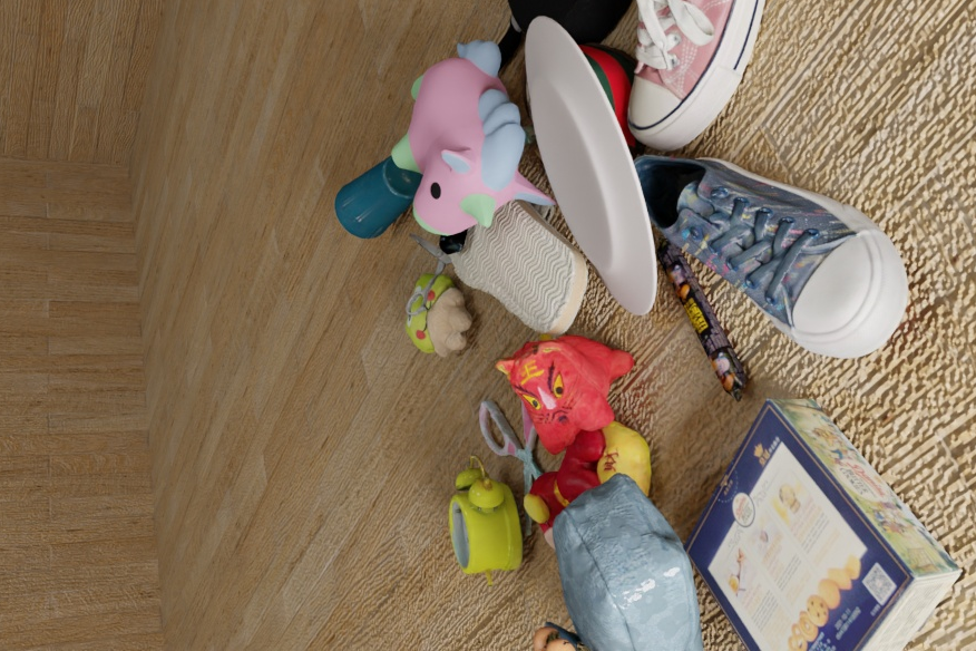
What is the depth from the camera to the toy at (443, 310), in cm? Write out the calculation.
Edges: (441, 273), (441, 357)
Actual size across the view ~ 9.2 cm
Size in pixels = 357 - 273 = 84 px
Focal length ~ 1020 px
Depth = focal length * actual size / size in pixels = 1020 * 9.2 / 84 = 111.7 cm
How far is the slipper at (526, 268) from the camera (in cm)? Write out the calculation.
Edges: (469, 229), (571, 326)
Actual size across the view ~ 13.2 cm
Size in pixels = sqrt((571 - 469)**2 + (326 - 229)**2) = 141 px
Depth = focal length * actual size / size in pixels = 1020 * 13.2 / 141 = 95.5 cm
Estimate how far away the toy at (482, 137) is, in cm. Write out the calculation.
Edges: (430, 66), (488, 227)
Actual size across the view ~ 15.8 cm
Size in pixels = sqrt((488 - 430)**2 + (227 - 66)**2) = 171 px
Depth = focal length * actual size / size in pixels = 1020 * 15.8 / 171 = 94.2 cm
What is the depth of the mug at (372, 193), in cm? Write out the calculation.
Edges: (352, 234), (419, 172)
Actual size across the view ~ 11.3 cm
Size in pixels = sqrt((419 - 352)**2 + (234 - 172)**2) = 91 px
Depth = focal length * actual size / size in pixels = 1020 * 11.3 / 91 = 126.7 cm
